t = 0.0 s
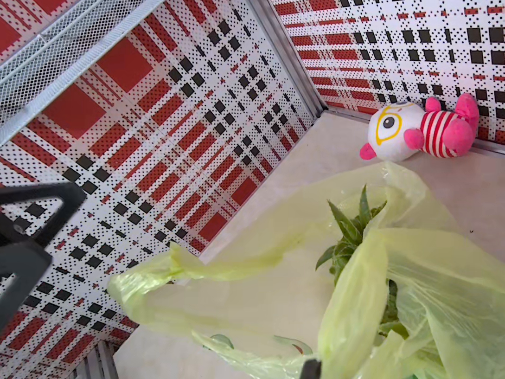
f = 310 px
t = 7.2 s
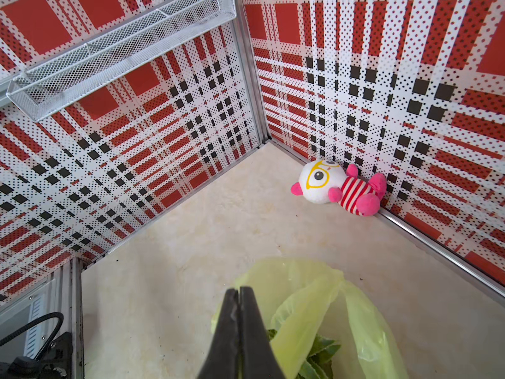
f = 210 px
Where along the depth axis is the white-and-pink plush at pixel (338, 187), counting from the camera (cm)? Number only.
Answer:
50.0
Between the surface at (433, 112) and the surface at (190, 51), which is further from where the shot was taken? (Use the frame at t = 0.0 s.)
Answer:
surface at (190, 51)
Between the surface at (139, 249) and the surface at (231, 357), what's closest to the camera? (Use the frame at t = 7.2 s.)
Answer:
surface at (231, 357)
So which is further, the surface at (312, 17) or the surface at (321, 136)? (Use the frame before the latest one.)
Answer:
surface at (321, 136)
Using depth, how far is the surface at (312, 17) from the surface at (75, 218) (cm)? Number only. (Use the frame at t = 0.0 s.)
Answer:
59.1
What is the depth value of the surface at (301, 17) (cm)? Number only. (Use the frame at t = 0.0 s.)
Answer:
65.9
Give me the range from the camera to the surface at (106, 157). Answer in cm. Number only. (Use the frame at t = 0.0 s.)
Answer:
67.9
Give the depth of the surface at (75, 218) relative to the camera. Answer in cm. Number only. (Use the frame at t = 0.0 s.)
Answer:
68.6
